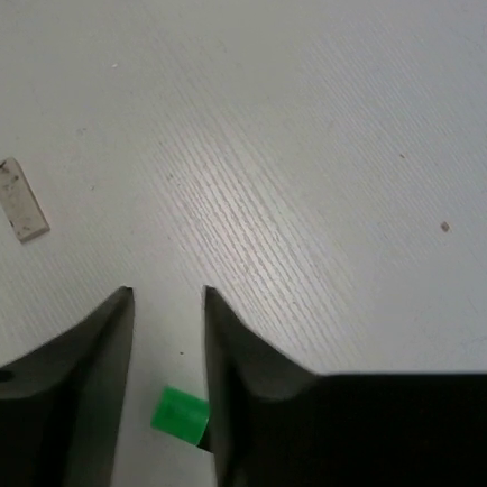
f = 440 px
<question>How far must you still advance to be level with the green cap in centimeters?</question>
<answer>1.0 cm</answer>
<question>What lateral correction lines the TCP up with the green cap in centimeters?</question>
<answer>right: 0.4 cm</answer>
